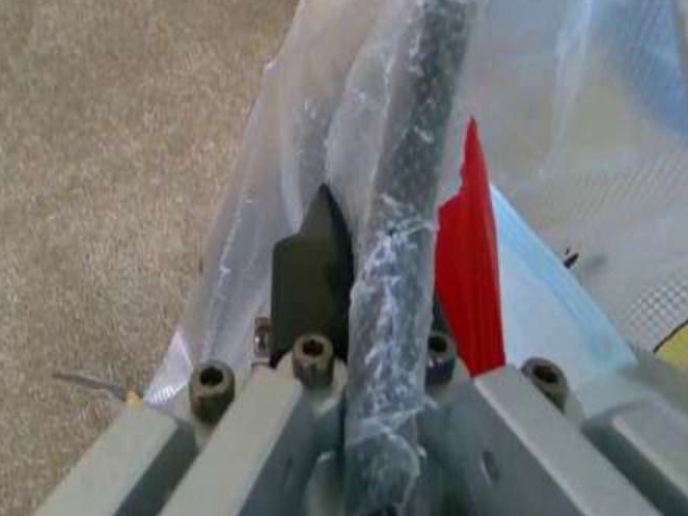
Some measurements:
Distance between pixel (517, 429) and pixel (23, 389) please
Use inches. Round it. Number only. 14
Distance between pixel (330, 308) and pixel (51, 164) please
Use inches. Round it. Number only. 15
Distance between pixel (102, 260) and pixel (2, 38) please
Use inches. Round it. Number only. 7
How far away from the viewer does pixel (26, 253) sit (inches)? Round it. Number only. 14
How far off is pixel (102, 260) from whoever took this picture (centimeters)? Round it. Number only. 38
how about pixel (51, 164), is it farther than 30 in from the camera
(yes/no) no
